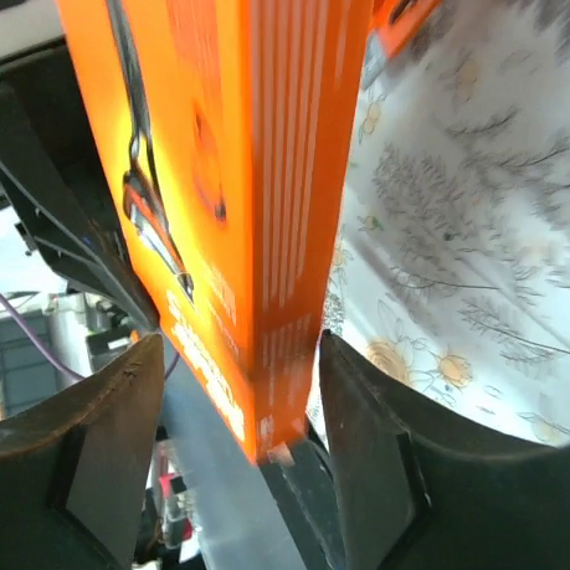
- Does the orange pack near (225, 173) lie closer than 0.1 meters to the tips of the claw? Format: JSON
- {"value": true}
